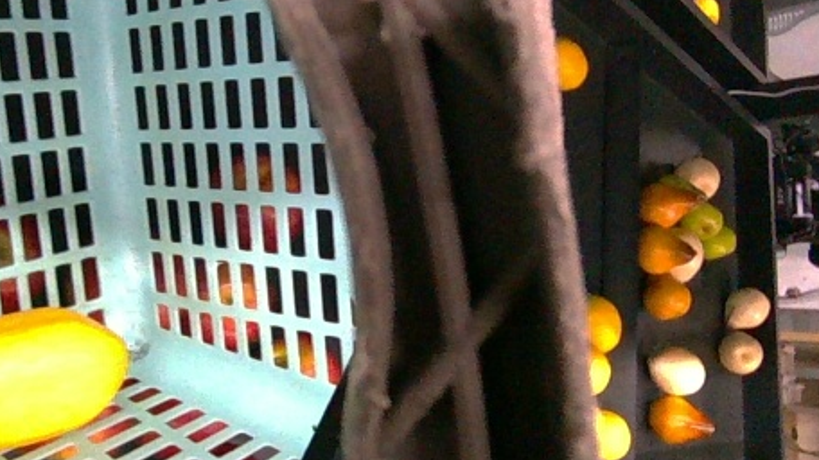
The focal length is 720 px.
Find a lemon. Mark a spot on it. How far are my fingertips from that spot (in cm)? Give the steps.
Where the fingertips would meet: pixel (401, 345), depth ≈ 10.2 cm
Lemon: pixel (18, 376), depth ≈ 27.6 cm
Ahead = object depth - fingertip depth = 27.6 - 10.2 = 17.4 cm
Right of the fingertips ≈ -13.3 cm
Down from the fingertips ≈ 4.9 cm
Distance = √(ahead² + right² + down²) = √(17.4² + (-13.3)² + 4.9²) = 22.4 cm
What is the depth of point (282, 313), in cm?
30.2
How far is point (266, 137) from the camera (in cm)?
28.6
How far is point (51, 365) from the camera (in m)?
0.284
